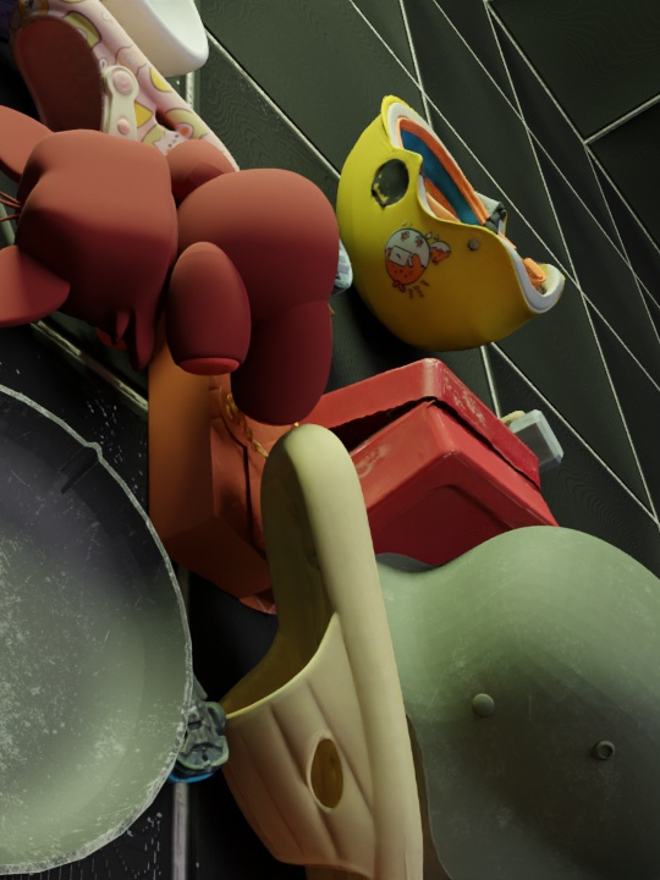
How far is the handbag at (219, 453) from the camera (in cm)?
66.5
